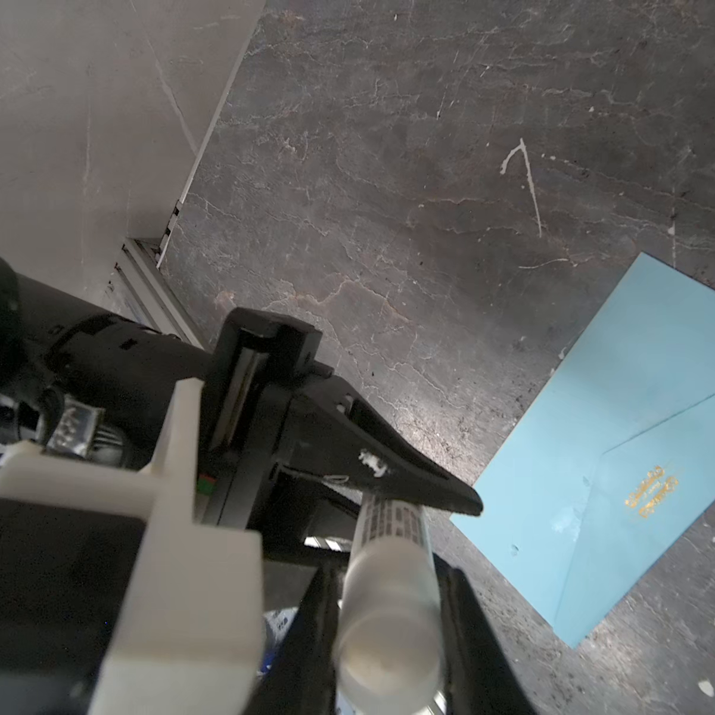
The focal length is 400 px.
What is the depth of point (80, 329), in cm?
14.1
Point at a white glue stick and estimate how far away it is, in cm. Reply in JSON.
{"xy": [388, 639], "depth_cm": 6.9}
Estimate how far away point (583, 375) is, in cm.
26.5
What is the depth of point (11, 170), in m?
0.453
